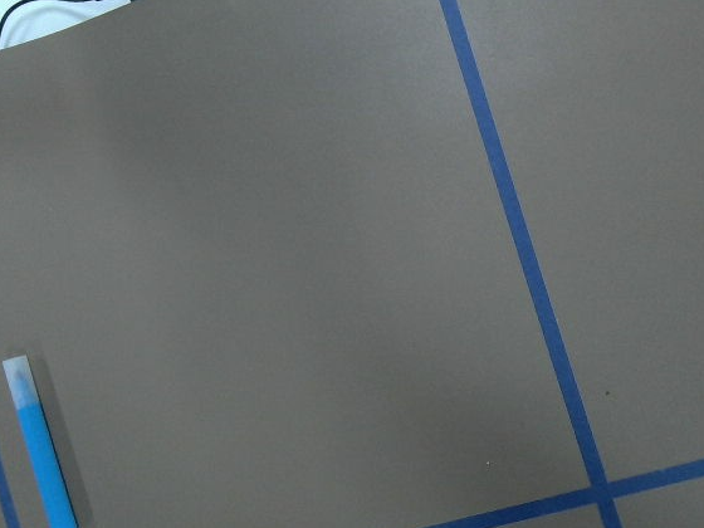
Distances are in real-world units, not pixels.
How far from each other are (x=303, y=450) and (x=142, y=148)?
235mm

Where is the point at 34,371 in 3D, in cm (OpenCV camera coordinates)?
(-22.6, 7.7, 41.6)

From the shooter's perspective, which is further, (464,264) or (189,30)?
(189,30)

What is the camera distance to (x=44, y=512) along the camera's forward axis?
41.3cm

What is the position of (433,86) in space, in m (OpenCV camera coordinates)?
(0.053, -0.116, 0.375)

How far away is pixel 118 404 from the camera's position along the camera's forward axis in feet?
1.333

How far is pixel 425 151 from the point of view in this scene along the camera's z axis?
14.79 inches

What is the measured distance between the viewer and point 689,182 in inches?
13.80

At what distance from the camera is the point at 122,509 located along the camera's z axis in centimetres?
40.5

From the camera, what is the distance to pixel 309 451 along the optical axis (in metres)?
0.385

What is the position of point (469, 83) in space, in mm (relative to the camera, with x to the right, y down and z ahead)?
(76, -116, 372)

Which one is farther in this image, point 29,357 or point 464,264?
point 29,357

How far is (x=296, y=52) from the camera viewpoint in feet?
1.278

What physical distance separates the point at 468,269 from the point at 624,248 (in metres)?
0.095

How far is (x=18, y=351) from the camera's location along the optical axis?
418 mm

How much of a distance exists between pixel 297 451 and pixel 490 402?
0.131 metres

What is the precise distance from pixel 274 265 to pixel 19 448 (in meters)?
0.229

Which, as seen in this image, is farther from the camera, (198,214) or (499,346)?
(198,214)

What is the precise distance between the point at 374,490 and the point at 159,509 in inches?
5.91

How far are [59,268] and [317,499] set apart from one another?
0.793 feet

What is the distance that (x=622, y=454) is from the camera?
355 millimetres
